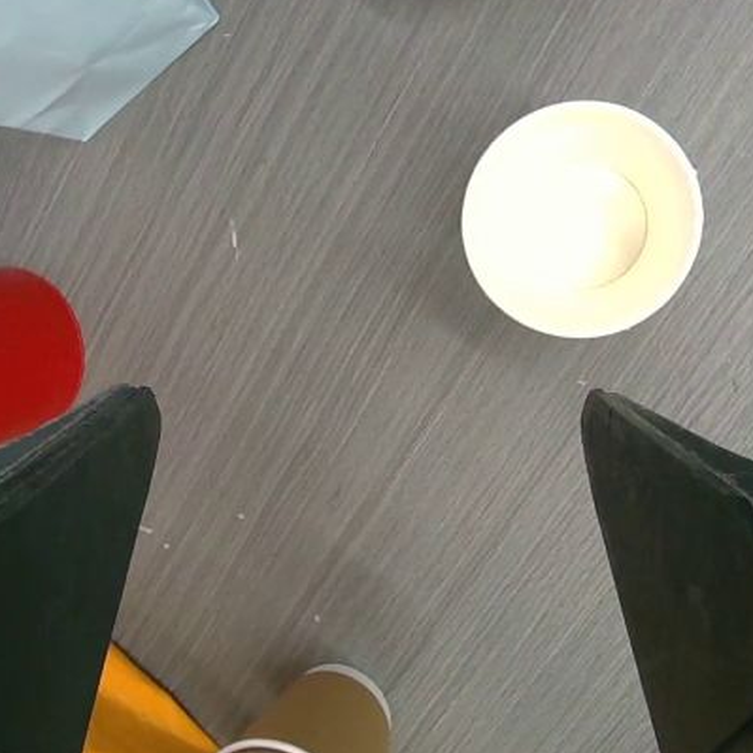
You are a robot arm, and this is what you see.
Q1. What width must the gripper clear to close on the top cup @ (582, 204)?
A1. About 0.087 m

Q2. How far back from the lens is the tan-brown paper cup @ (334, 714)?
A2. About 0.373 m

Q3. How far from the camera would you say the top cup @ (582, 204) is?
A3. About 0.359 m

